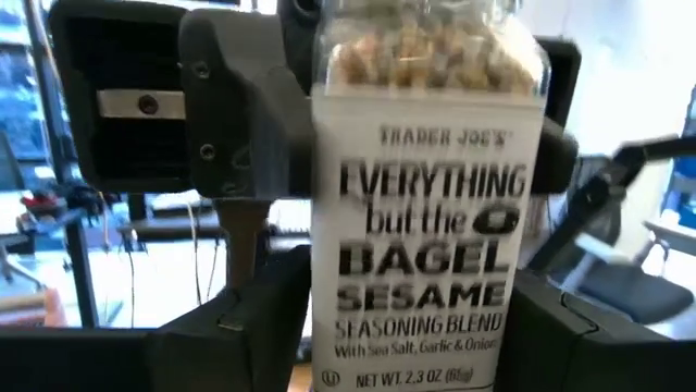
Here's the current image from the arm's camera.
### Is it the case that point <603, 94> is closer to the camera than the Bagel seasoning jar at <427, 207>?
no

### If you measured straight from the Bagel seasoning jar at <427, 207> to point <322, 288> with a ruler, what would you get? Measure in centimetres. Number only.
2.5

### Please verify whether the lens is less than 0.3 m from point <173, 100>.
yes

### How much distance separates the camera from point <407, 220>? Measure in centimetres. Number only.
6.6

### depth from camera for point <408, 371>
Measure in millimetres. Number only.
75

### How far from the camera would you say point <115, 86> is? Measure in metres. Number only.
0.115

